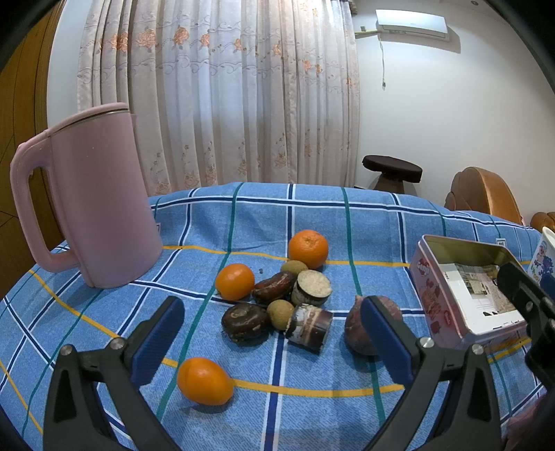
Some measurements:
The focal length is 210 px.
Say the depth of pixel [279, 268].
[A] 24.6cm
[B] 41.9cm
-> [A] 24.6cm
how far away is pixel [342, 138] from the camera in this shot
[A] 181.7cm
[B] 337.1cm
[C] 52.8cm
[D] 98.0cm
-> [A] 181.7cm
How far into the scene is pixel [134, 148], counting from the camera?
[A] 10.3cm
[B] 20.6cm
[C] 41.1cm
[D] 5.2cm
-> [B] 20.6cm
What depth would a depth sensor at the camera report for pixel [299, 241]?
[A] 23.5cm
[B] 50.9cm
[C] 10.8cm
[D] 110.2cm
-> [A] 23.5cm
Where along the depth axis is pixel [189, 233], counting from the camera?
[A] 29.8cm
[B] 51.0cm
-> [A] 29.8cm
